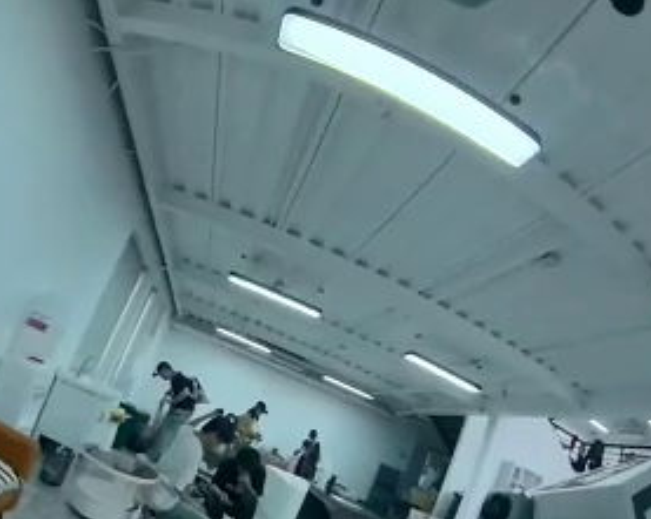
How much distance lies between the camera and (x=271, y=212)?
3.380 meters

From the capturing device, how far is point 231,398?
5292mm

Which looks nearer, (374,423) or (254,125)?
(254,125)

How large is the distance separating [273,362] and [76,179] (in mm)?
4434

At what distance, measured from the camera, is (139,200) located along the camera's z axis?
10.761 ft

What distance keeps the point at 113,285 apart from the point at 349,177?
274.3 cm

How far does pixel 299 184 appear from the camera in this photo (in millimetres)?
2930

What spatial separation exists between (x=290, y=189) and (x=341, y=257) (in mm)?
964

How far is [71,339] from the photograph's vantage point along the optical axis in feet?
8.245

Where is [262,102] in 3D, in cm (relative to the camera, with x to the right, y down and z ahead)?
(-34.8, -101.1, 228.7)

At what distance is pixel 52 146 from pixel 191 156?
4.234ft

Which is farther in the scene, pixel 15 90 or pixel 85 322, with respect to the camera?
pixel 85 322

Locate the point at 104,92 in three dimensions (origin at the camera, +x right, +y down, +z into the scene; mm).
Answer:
(-1345, -1217, 2078)

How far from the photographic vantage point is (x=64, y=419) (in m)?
2.143

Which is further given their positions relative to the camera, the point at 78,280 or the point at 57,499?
the point at 78,280

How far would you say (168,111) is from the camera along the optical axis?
8.133 feet

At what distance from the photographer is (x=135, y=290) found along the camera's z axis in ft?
14.195

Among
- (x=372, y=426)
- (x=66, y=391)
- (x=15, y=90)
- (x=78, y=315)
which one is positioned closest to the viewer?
(x=15, y=90)

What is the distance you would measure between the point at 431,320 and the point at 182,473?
2.907 meters

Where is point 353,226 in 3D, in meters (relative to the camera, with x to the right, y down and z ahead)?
(0.241, -0.280, 3.236)

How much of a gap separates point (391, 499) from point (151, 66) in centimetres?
676.4

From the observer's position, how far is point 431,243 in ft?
10.125

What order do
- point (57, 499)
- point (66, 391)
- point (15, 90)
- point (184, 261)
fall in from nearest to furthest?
point (15, 90), point (57, 499), point (66, 391), point (184, 261)
